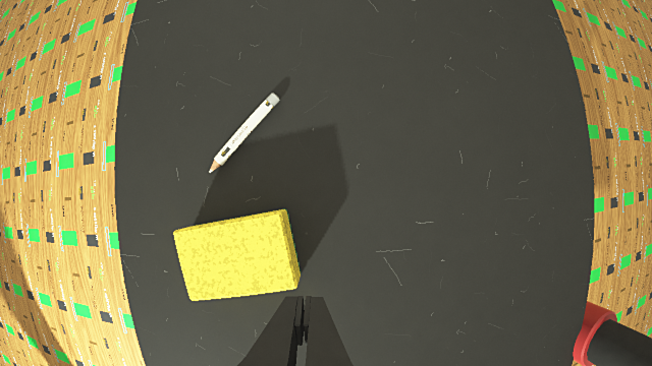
[INFO] camera-nearest of point <531, 241> and the sponge at <238, 256>: The sponge at <238, 256>.
[INFO] the pen at <245, 130> camera range: 244 mm.
[INFO] camera-to-point <489, 226> distance: 251 mm.
[INFO] measured depth of point <91, 352>: 919 mm.
[INFO] point <474, 168> depth (from camera): 253 mm.
[INFO] real distance the sponge at <238, 256> to point <236, 15>: 240 mm.
[INFO] point <371, 191> depth estimate: 252 mm.
